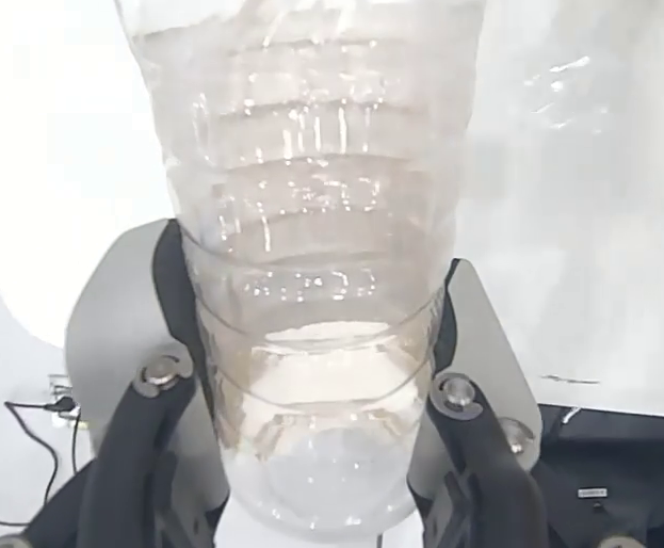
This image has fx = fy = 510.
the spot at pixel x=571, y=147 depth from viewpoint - 27.1 centimeters.
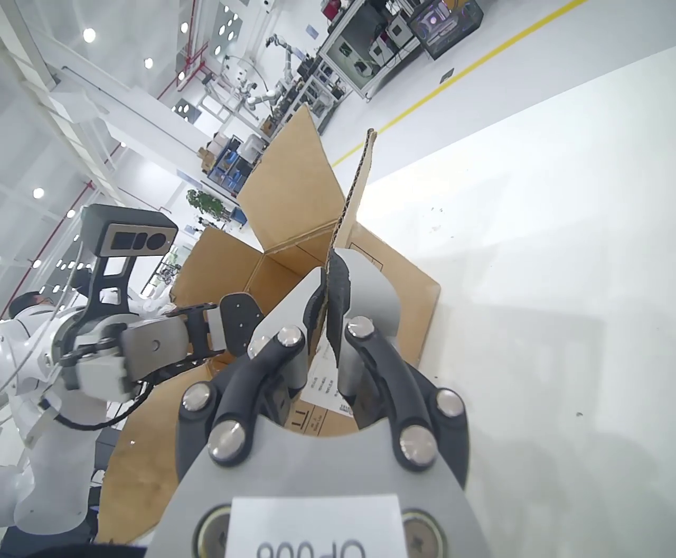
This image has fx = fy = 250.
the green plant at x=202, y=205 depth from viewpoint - 688.4 centimeters.
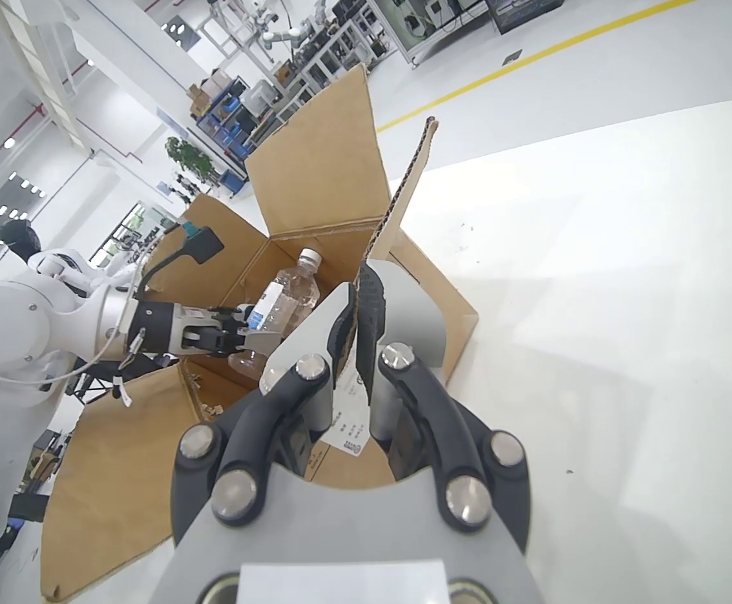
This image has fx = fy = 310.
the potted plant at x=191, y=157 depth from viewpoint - 612.8 centimeters.
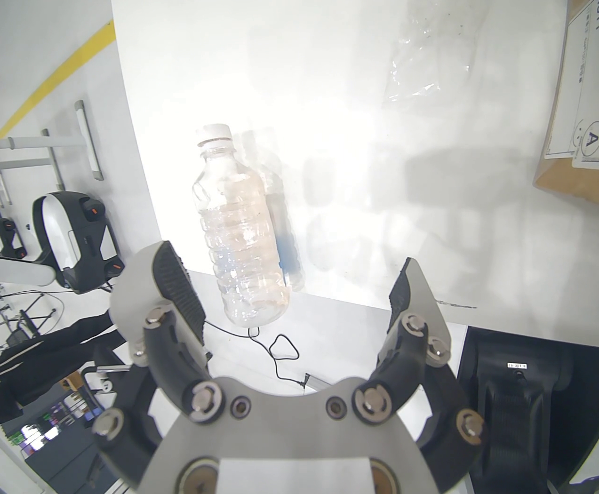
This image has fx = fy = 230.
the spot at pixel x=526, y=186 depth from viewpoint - 14.3 centimeters.
